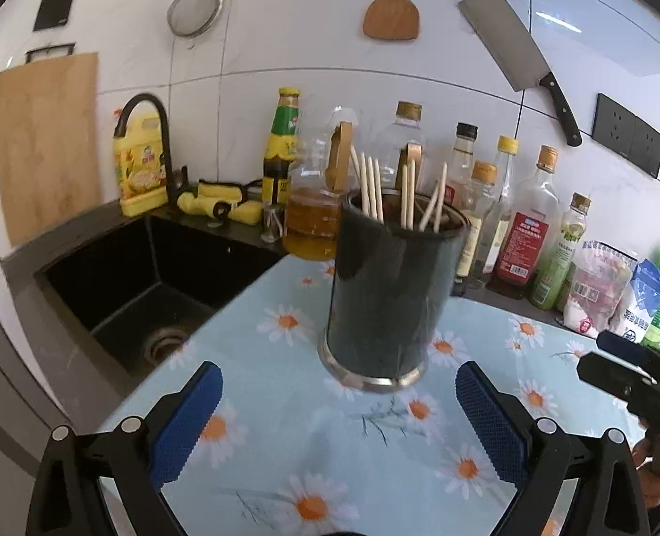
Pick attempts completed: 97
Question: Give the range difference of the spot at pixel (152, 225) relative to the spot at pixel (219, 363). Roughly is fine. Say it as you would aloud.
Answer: thirty-three centimetres

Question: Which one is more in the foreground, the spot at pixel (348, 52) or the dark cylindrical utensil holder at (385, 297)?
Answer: the dark cylindrical utensil holder at (385, 297)

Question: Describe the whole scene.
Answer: This is a kitchen counter with a dark sink on the left and a light blue floral covering on the right. A dark cylindrical container with light-coloured sticks is in the middle, with a row of bottles behind it. A cutting board leans against the white tiled wall, and gripper fingers with blue pads are visible at the bottom.

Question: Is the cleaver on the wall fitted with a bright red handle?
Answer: No, the cleaver's handle is black.

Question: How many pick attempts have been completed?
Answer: 97 pick attempts

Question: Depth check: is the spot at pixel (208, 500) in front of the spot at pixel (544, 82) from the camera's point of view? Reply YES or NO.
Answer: YES

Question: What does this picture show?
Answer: It shows a gripper facing a dark container of sticks on a kitchen counter, with bottles and a sink nearby.

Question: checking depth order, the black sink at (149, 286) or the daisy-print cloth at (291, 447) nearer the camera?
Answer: the daisy-print cloth

